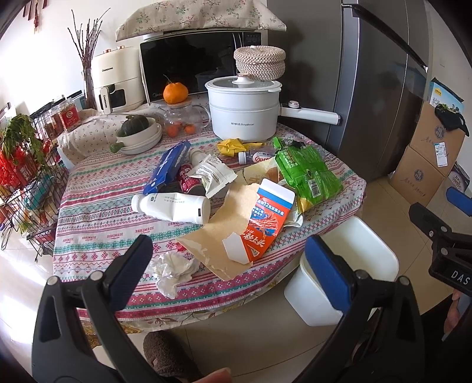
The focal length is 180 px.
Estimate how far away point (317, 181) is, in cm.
31.1
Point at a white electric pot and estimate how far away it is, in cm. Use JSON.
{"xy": [245, 112], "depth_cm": 45.8}
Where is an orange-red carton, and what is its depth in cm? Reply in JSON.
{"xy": [264, 221], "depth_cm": 31.3}
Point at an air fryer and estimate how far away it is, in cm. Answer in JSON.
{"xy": [116, 79], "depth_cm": 53.0}
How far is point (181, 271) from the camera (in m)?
0.229
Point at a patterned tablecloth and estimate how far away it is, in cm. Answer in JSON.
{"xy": [97, 224], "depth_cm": 33.0}
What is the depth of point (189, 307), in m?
0.240
